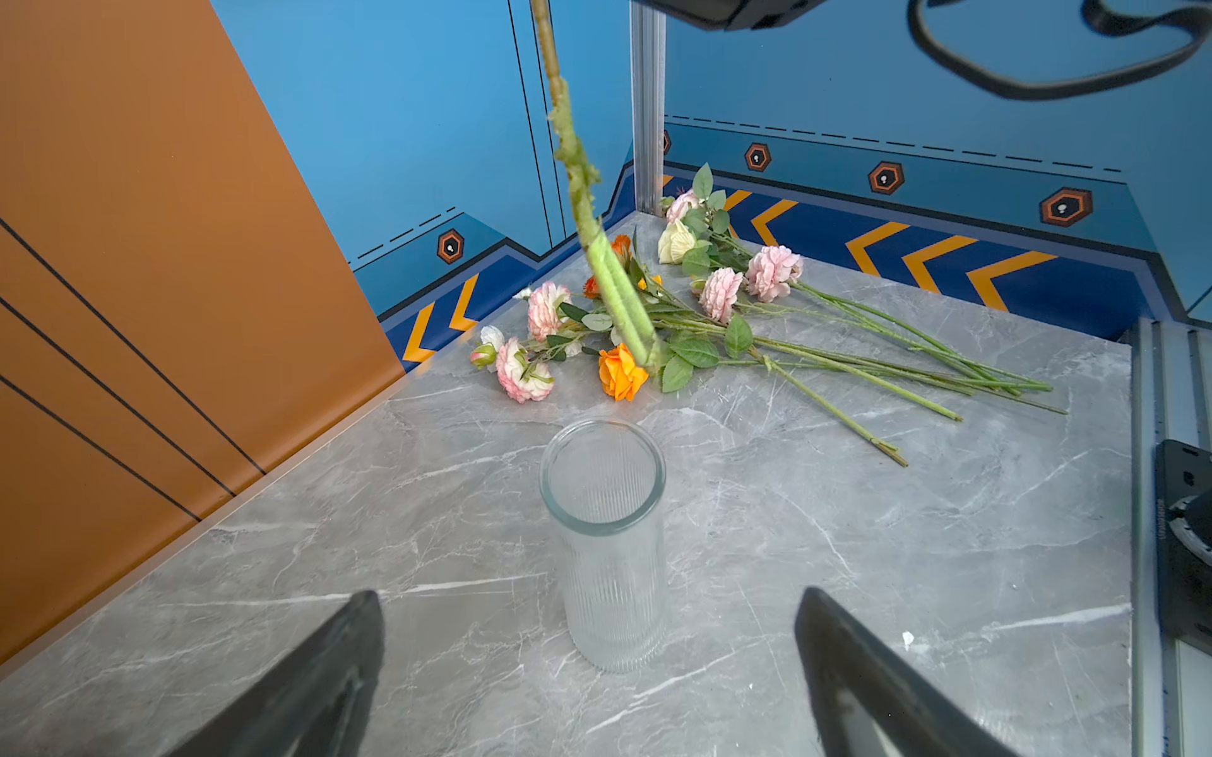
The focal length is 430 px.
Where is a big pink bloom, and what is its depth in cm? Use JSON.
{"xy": [776, 266], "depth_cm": 58.3}
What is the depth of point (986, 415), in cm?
45.5
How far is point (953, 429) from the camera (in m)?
0.447
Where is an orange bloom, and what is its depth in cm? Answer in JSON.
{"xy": [620, 374], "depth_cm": 49.7}
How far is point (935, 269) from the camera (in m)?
0.644
